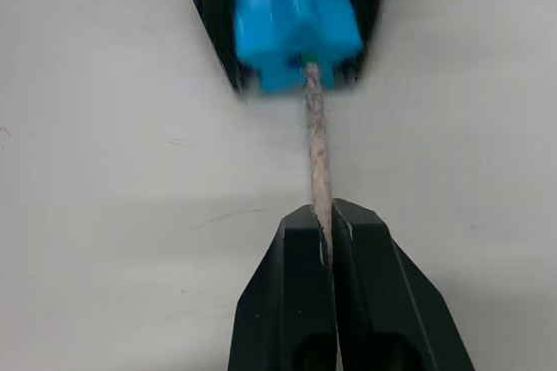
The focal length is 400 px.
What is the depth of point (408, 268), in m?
0.071
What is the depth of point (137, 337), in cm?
9.3
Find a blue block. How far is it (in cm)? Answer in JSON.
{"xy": [293, 11], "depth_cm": 9.6}
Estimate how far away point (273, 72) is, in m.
0.109
